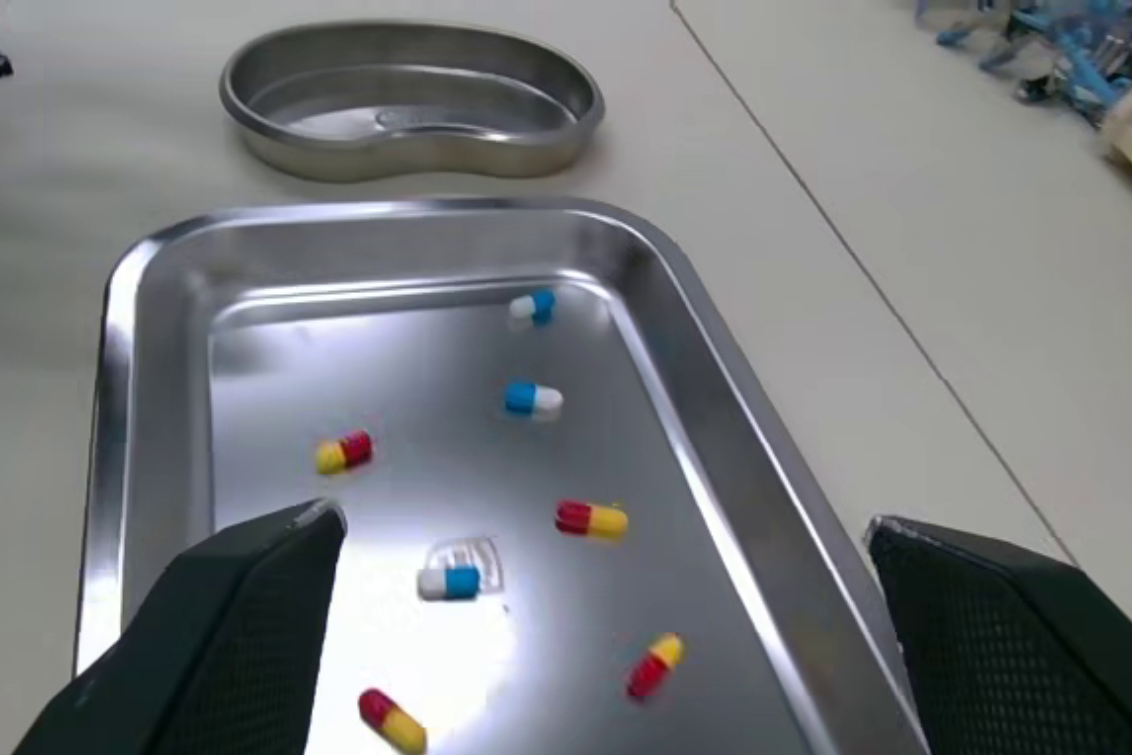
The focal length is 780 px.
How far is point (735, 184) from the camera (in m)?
0.391
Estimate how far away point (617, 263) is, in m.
0.317
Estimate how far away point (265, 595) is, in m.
0.075
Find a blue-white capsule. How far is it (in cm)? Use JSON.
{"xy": [437, 582], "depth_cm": 22.8}
